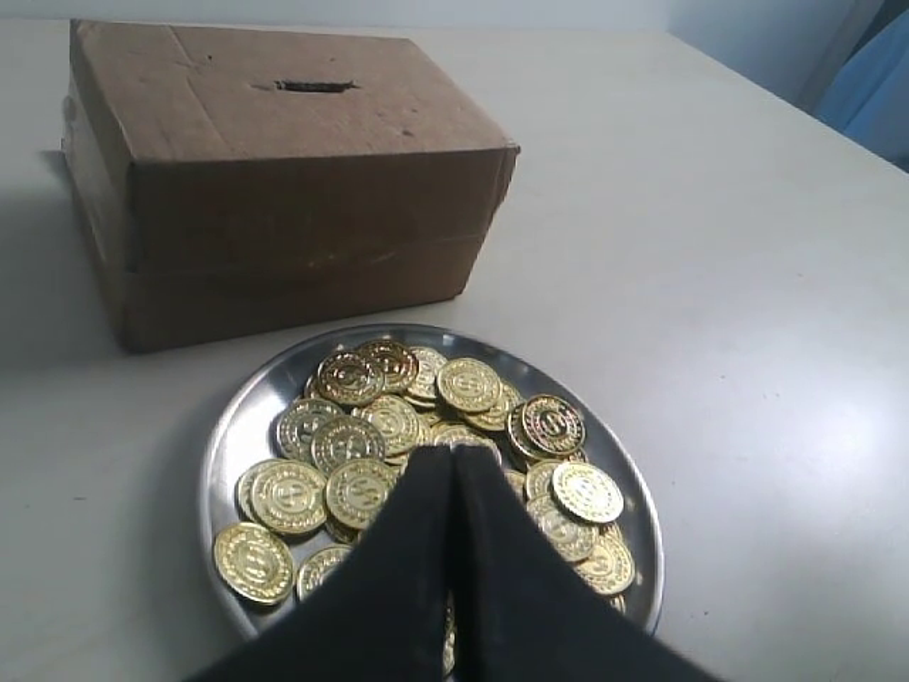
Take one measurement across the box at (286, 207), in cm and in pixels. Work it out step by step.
Actual size: about 16.8 cm
Edge pixels: (280, 328), (296, 32)
Size in pixels = sqrt((296 - 280)^2 + (328 - 32)^2) = 296 px
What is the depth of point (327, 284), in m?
0.360
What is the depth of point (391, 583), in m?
0.075
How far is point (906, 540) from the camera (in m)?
0.374
